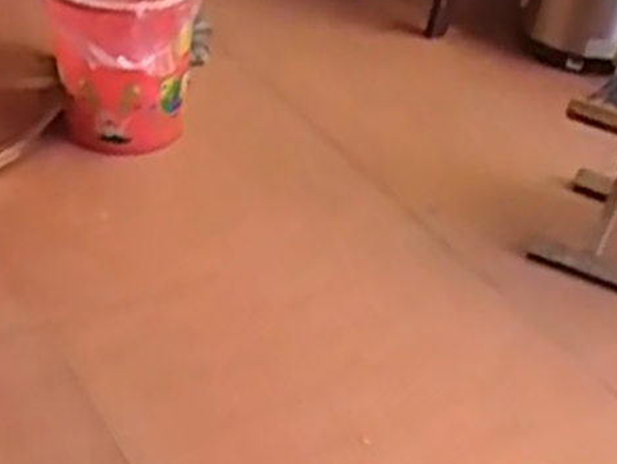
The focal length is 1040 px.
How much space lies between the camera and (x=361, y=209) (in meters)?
1.564

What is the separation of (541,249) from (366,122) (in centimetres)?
45.2

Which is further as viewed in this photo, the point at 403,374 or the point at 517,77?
the point at 517,77

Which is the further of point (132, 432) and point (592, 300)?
point (592, 300)

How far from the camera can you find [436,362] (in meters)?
1.337

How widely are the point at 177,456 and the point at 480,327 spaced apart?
1.514 feet

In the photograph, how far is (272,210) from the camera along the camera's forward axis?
1.496 meters

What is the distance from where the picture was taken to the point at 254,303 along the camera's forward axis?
1343mm

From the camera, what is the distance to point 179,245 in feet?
4.547

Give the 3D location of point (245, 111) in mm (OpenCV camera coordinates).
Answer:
(-107, -199, 1751)

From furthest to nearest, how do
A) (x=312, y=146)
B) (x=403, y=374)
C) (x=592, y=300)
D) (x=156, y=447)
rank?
1. (x=312, y=146)
2. (x=592, y=300)
3. (x=403, y=374)
4. (x=156, y=447)

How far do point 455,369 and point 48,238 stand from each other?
56.0 centimetres

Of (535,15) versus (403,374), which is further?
(535,15)

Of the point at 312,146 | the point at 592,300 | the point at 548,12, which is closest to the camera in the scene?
the point at 592,300

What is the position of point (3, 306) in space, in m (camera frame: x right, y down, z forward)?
(-0.381, 0.092, 1.276)

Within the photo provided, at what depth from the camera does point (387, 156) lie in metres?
1.739

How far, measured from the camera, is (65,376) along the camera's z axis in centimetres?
121.6

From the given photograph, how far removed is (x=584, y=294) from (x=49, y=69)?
95.7 centimetres

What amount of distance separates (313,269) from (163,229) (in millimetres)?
213

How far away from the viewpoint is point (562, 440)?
1.229 metres

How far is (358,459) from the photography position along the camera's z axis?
1177 millimetres

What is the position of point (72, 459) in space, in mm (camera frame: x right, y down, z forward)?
(-270, 259, 1158)

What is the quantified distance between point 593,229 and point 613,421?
0.376 meters
